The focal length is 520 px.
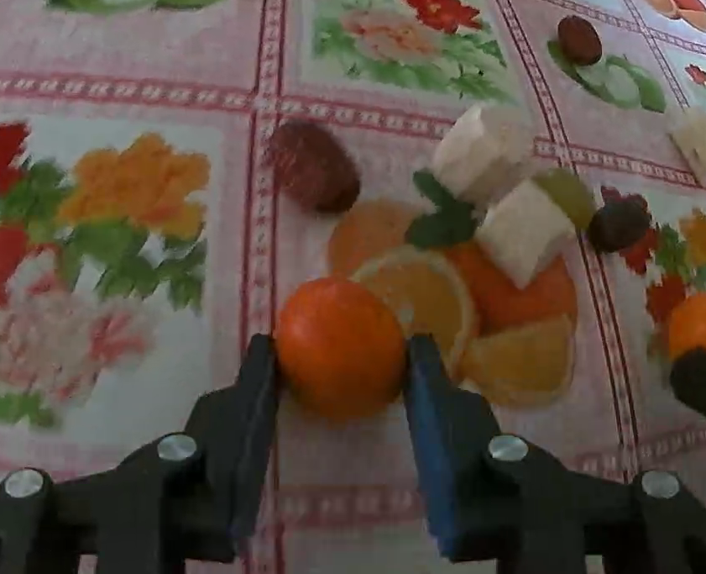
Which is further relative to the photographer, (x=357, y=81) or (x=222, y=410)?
(x=357, y=81)

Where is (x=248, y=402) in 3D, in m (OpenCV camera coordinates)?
(-0.019, 0.022, 0.093)

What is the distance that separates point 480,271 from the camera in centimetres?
16.4

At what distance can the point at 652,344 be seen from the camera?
0.17 meters

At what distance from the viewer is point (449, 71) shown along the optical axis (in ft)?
0.64

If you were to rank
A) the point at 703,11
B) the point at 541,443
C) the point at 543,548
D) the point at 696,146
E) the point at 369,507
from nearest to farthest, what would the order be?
the point at 543,548
the point at 369,507
the point at 541,443
the point at 696,146
the point at 703,11

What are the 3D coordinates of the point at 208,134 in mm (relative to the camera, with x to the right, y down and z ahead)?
(-46, -47, 153)

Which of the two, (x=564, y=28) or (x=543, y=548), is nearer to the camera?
(x=543, y=548)

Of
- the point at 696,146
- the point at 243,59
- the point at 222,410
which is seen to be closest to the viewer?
the point at 222,410

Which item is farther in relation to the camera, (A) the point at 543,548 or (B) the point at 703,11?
(B) the point at 703,11

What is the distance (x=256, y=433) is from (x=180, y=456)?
1.6 centimetres

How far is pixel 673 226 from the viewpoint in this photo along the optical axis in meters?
0.20

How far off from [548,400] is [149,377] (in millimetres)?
117

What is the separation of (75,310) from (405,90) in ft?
0.46

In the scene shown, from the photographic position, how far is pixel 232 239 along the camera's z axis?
0.470ft

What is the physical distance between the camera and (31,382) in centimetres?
11.2

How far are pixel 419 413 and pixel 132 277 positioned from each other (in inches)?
3.27

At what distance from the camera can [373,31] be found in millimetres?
192

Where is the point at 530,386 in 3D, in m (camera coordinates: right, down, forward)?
(0.055, 0.032, 0.154)

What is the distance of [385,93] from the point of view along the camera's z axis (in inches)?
7.11

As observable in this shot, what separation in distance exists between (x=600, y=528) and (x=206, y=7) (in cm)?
20.2

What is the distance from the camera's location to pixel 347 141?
6.58 inches

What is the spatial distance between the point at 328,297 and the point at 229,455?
4.5 cm
